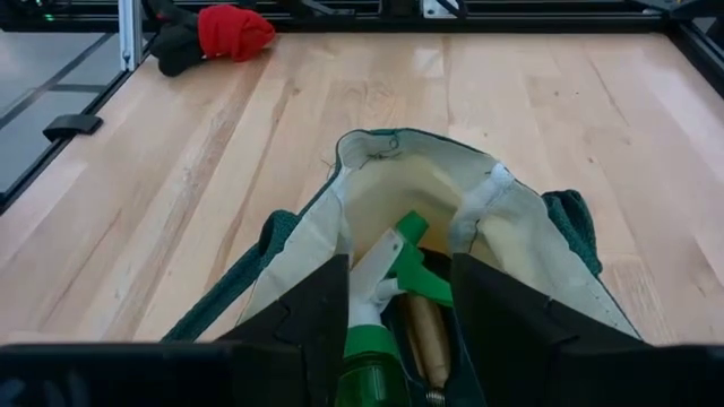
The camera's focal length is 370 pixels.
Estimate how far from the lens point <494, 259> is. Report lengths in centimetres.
About 14.9 centimetres.

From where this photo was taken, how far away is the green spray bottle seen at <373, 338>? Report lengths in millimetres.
About 167 millimetres.

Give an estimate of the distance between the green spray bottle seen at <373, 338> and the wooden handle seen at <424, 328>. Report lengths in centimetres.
About 3.4 centimetres.

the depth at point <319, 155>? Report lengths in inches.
About 14.6 inches.

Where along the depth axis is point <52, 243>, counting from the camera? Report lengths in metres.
About 0.316 metres.

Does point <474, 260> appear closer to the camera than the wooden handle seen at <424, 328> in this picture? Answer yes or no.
Yes.

